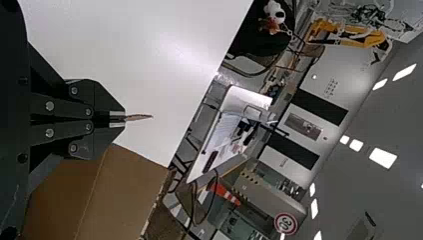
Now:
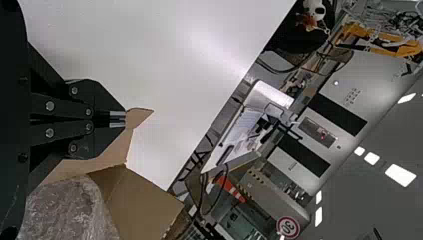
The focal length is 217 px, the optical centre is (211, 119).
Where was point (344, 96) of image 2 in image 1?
[324, 89]
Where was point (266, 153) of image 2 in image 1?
[257, 153]
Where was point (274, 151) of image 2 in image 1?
[264, 150]
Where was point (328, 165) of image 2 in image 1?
[317, 157]
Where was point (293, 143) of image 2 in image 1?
[281, 140]
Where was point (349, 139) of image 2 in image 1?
[334, 129]
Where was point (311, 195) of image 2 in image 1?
[305, 189]
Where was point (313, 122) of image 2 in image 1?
[298, 117]
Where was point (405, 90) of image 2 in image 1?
[377, 77]
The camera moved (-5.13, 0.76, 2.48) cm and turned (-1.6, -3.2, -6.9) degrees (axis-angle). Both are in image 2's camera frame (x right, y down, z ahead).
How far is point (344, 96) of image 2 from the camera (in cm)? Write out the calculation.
In image 1: (324, 89)
Lens distortion: small
With the camera's turn undone = (324, 89) rotated by (1.6, 3.2, 6.9) degrees = (344, 97)
Parallax in y = 97 - 96 = 1 px, too small to triangulate
Depth: about 754.0 cm
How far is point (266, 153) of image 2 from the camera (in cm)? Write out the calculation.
In image 1: (257, 153)
Lens distortion: small
With the camera's turn undone = (257, 153) rotated by (1.6, 3.2, 6.9) degrees = (265, 153)
Parallax in x = 265 - 266 = -1 px, too small to triangulate
Depth: about 839.4 cm
